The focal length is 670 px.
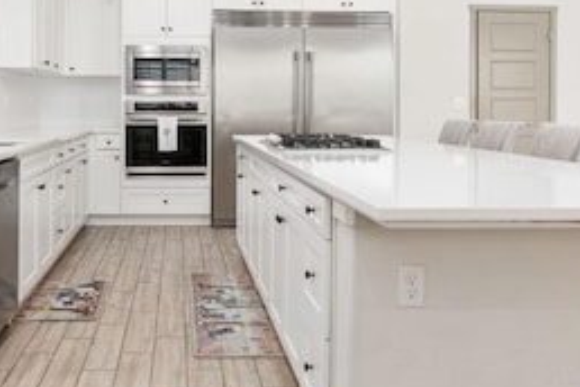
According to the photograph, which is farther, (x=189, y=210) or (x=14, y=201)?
(x=189, y=210)

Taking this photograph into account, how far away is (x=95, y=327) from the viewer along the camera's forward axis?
3.40 m

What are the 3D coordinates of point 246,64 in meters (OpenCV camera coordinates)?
(-0.40, -1.16, 5.90)

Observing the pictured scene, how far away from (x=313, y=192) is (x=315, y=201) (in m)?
0.07

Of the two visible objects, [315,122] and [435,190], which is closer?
[435,190]

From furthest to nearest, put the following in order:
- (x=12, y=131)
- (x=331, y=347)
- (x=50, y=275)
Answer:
(x=12, y=131)
(x=50, y=275)
(x=331, y=347)

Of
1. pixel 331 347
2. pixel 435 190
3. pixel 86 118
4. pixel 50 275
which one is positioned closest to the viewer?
pixel 435 190

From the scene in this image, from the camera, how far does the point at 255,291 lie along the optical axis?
410 centimetres

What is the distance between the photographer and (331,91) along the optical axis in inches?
238

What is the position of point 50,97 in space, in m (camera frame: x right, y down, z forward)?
(-2.35, -0.93, 6.28)

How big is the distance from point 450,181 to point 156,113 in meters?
4.25

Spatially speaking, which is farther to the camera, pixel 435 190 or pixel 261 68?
pixel 261 68

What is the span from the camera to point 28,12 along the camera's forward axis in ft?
15.4

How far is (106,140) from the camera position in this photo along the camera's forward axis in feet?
19.5

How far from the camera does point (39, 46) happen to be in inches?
196

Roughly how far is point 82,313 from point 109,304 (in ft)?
0.69

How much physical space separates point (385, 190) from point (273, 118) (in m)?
4.29

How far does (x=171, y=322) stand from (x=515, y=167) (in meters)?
1.91

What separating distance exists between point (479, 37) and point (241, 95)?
7.66 feet

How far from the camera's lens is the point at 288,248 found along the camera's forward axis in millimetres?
2856

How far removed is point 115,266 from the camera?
4.61 metres

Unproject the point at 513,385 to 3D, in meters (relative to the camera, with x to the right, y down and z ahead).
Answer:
(0.60, 0.51, 2.01)

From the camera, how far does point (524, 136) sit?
13.1 feet
